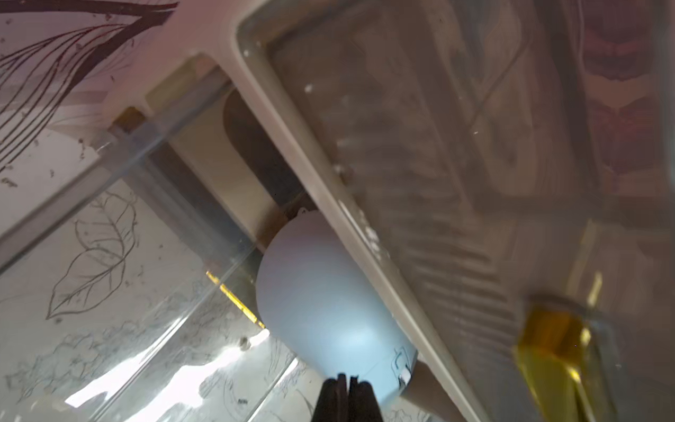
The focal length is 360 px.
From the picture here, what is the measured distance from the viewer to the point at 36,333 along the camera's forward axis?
0.184m

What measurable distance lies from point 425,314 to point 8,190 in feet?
0.647

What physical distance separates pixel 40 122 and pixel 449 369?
0.701 ft

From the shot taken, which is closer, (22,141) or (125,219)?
(22,141)

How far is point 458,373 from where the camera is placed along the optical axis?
123 millimetres

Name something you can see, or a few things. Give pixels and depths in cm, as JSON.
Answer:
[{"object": "pale blue mouse", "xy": [324, 312], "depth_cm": 14.5}]

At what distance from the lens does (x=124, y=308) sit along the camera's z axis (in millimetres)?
207

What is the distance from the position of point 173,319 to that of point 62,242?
0.072 metres

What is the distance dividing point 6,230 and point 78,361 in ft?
0.236

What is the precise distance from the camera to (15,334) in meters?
0.179

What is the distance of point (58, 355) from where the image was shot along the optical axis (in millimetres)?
190

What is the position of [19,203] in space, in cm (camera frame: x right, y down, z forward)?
(-15.2, -0.4, 17.7)

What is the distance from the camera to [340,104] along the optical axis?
2.86 inches

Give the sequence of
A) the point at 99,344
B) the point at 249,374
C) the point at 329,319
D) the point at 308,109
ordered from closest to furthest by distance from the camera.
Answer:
the point at 308,109
the point at 329,319
the point at 99,344
the point at 249,374

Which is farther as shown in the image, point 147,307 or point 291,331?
point 147,307

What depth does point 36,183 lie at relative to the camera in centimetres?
18.0

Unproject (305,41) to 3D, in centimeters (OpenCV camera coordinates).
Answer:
(-0.6, -3.0, 6.7)

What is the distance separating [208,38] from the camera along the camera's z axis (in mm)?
72
